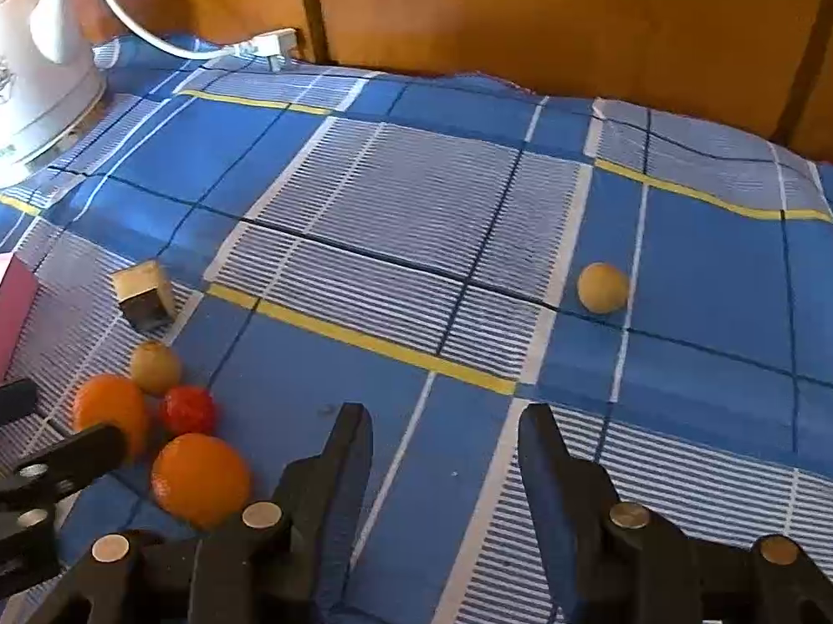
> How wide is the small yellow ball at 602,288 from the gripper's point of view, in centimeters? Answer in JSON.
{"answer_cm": 2.6}
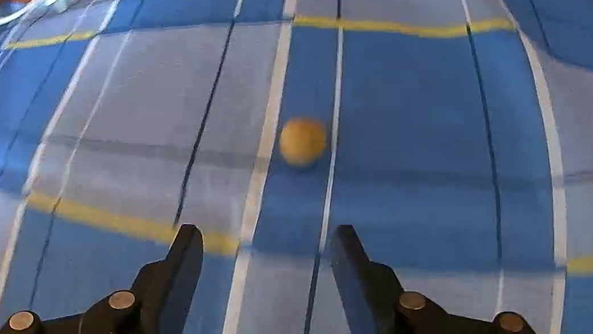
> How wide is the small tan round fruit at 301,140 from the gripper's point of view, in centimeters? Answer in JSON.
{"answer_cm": 2.6}
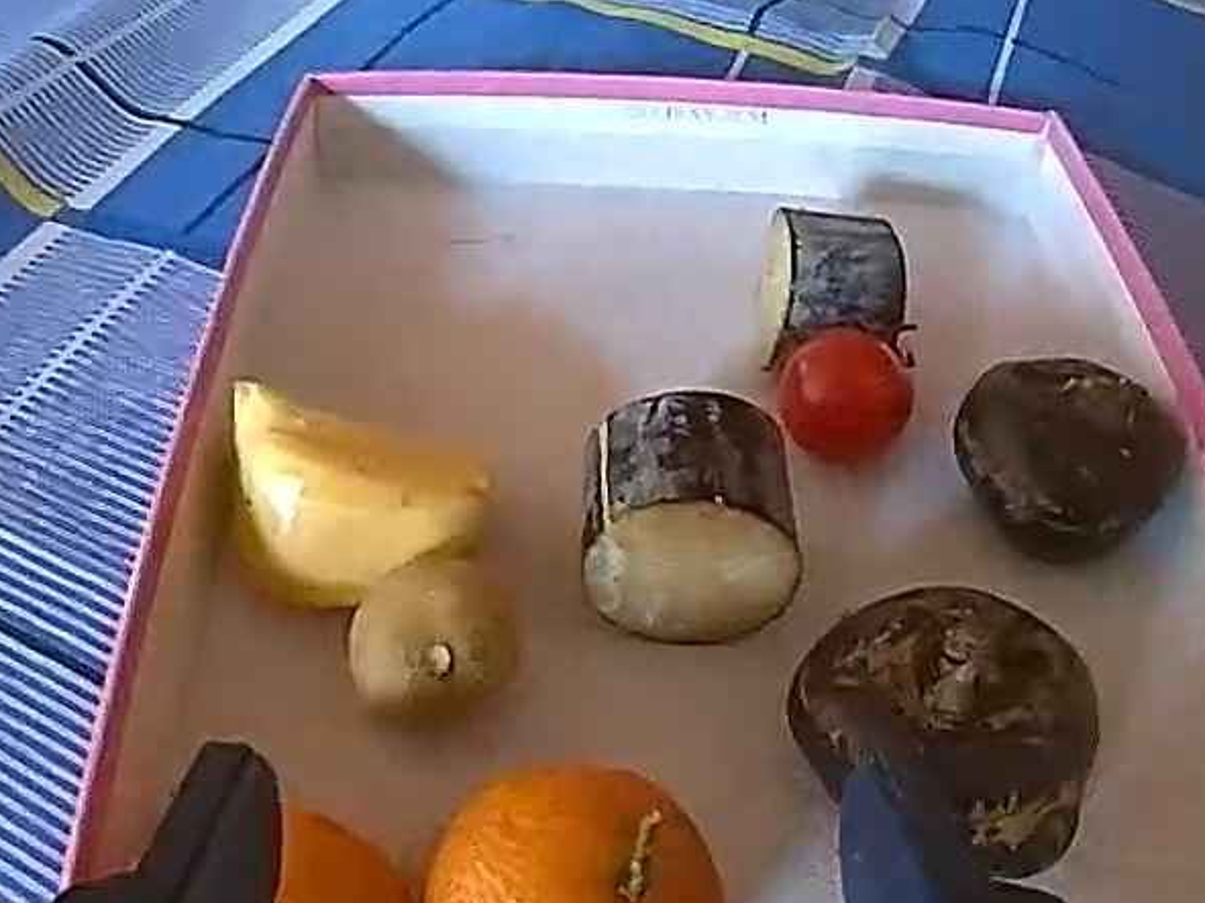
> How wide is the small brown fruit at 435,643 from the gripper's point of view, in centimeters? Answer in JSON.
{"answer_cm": 2.6}
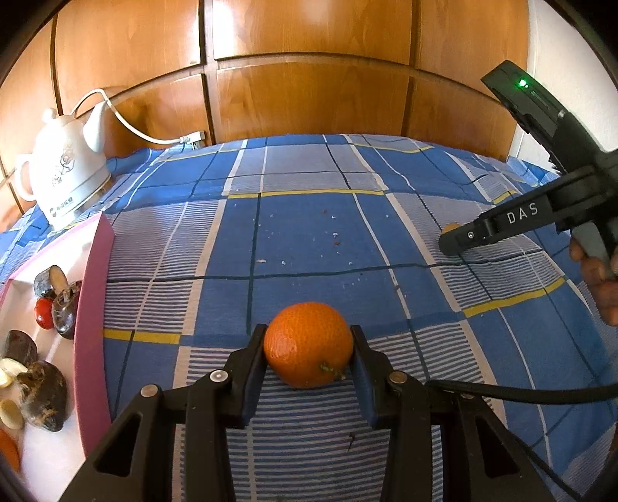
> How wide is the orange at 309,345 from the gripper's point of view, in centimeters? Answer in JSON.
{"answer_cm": 3.8}
